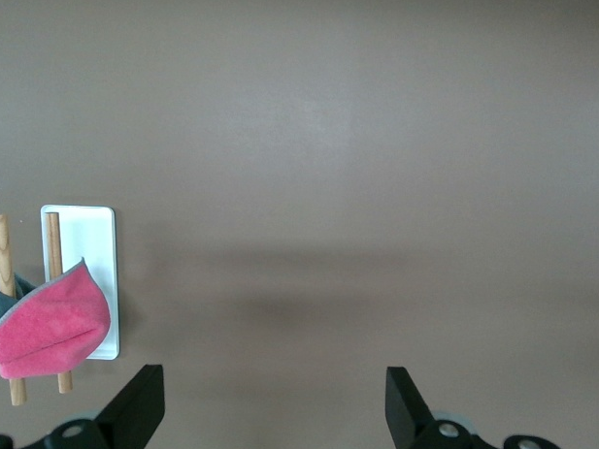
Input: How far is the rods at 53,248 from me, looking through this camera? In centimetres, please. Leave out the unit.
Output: 46.4
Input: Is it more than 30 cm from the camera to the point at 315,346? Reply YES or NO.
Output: YES
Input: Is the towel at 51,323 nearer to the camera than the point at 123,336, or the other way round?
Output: towel at 51,323
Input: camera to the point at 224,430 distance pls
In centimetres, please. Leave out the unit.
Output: 60.1
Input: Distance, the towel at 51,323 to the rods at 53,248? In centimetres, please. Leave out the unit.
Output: 9.1
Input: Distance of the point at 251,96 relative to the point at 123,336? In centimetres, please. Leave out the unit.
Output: 41.7
